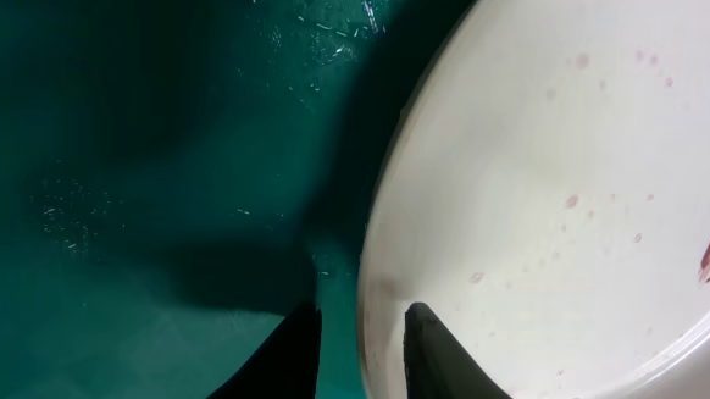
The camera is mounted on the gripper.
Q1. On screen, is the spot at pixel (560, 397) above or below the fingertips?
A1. below

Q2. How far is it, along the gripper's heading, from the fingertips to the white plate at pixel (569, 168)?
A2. 1.0 in

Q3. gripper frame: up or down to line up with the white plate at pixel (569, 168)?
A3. up

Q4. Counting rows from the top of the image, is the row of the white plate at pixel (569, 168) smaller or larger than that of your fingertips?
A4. smaller

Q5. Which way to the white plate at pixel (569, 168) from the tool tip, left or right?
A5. right

